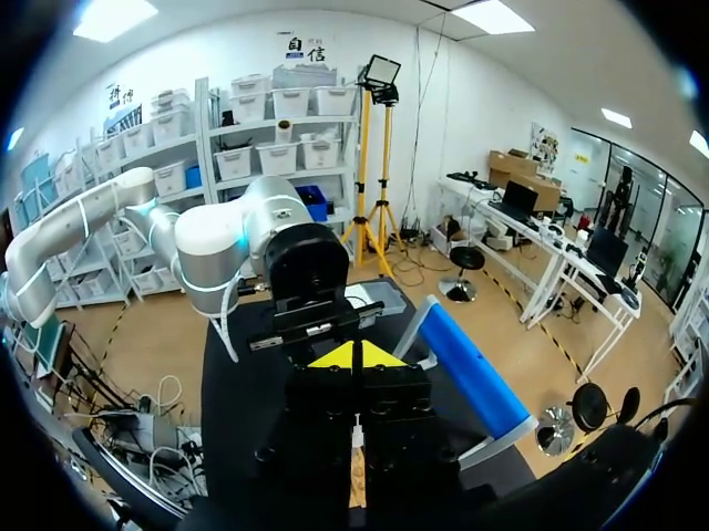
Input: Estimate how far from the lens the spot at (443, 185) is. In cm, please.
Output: Looking through the camera, the spot at (443, 185) is about 227.3 centimetres away.
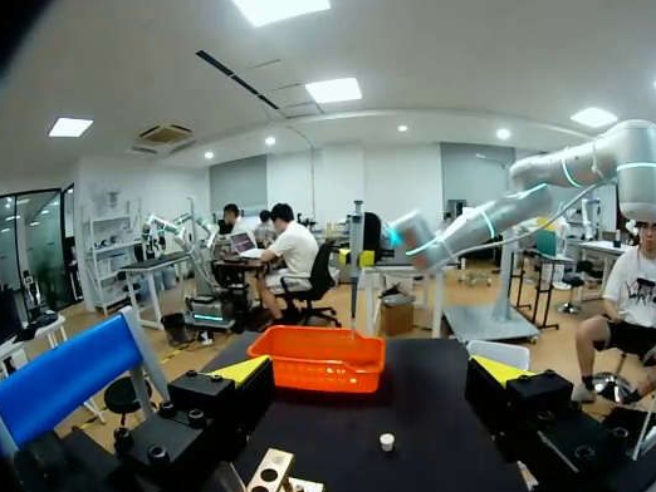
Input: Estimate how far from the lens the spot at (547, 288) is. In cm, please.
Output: Looking through the camera, the spot at (547, 288) is about 272.1 centimetres away.
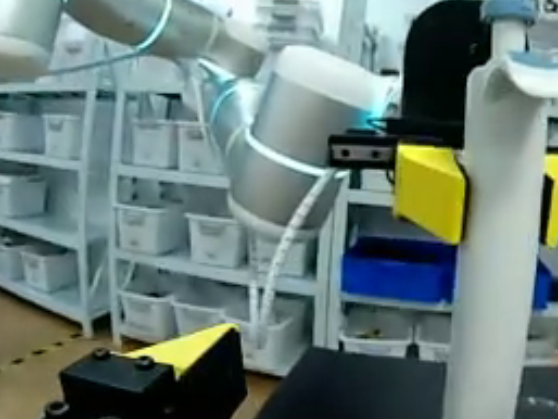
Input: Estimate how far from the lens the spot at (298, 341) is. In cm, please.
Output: Looking through the camera, the spot at (298, 341) is about 214.3 centimetres away.
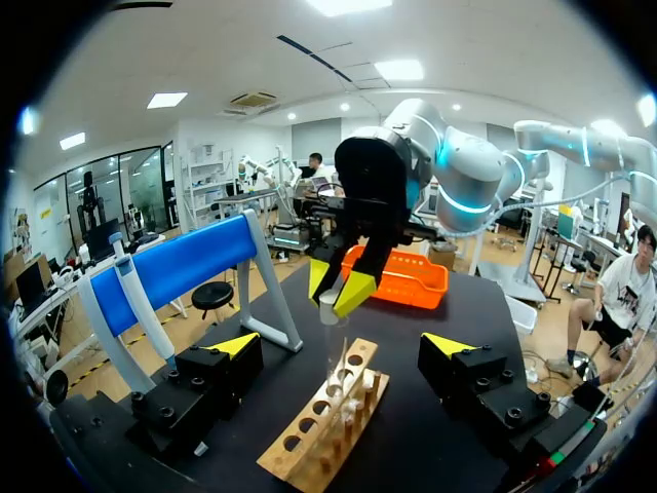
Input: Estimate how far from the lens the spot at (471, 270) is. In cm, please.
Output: Looking through the camera, the spot at (471, 270) is about 170.4 centimetres away.
